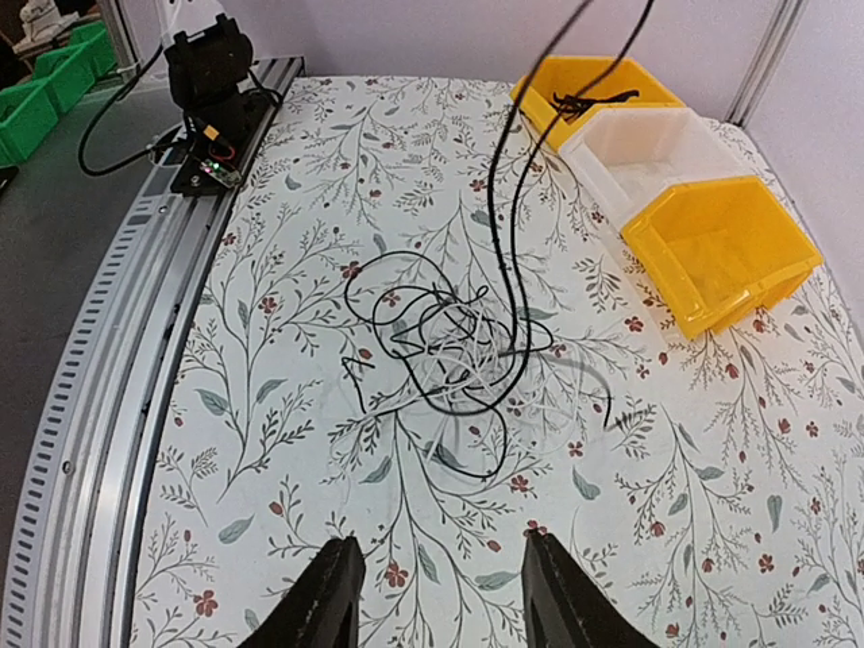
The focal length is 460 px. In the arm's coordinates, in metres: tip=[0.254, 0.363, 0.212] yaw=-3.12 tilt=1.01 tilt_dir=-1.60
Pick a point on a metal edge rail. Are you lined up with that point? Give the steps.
Metal edge rail: at (76, 539)
Going straight down, the gripper lands at: (419, 575)
Gap right in the picture ~ -0.261 m
Gap up in the picture ~ -0.006 m (as if seen from straight overhead; perspective puts the point's pixel above the landing spot)
Picture right, in the arm's axes = (cos(yaw), sin(yaw)) = (cos(-3.12), sin(-3.12)) = (-1.000, -0.022)
Picture up, in the arm's axes = (-sin(yaw), cos(yaw)) = (0.022, -1.000)
Move = gap right * picture right + gap up * picture up = -0.261 * (-1.000, -0.022) + (-0.006) * (0.022, -1.000) = (0.261, 0.012) m
Goal = tip + move = (0.254, 0.363) + (0.261, 0.012) = (0.515, 0.375) m
Distance to move = sqrt(0.261**2 + 0.012**2) = 0.261 m
Lined up (within 0.02 m)? 0.261 >= 0.02, so no
